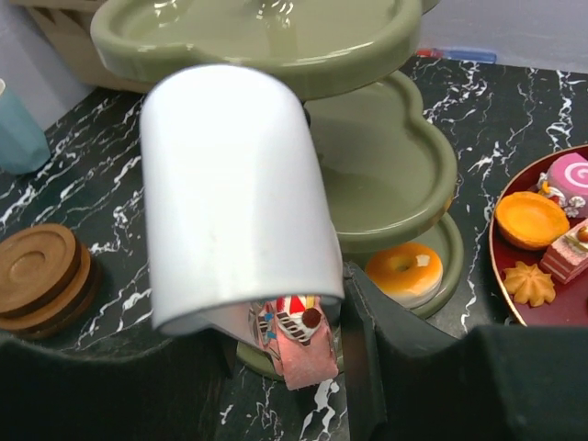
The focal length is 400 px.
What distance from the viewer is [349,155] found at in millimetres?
303

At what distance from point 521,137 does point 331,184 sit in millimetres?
322

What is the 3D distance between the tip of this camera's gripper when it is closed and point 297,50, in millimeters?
110

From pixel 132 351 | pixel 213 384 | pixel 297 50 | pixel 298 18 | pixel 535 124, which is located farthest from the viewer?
pixel 535 124

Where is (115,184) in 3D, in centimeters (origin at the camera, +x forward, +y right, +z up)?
(53.8, -23.6, 4.8)

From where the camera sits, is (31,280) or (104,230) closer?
(31,280)

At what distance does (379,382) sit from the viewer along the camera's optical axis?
6.0cm

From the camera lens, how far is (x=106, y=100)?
2.227ft

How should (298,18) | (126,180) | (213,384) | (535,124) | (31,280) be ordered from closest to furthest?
1. (213,384)
2. (298,18)
3. (31,280)
4. (535,124)
5. (126,180)

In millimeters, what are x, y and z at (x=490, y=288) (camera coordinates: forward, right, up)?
(357, 181, -62)

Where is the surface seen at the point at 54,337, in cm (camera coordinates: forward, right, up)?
(40.3, -23.8, -11.7)

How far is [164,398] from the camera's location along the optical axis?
0.061 m

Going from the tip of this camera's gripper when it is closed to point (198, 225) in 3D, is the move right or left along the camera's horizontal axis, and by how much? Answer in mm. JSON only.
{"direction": "left", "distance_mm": 19}

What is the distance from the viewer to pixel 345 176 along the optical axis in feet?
0.942

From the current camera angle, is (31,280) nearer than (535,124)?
Yes

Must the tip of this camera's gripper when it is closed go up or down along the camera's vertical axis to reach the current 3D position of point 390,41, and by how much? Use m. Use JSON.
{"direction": "up", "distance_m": 0.095}

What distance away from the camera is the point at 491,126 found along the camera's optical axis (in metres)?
0.492

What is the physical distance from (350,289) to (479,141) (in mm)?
439

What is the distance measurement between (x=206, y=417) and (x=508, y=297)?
30.6 cm

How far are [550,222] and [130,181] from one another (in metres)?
0.491

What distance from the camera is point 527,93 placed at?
1.709 feet

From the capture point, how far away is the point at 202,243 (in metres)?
0.085

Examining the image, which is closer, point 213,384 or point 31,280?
point 213,384

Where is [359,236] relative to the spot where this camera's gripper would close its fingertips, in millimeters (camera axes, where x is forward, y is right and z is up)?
(98, 42, 9)

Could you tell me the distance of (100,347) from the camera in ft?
0.246

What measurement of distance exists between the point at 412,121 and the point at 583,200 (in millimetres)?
196

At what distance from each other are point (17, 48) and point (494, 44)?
729mm
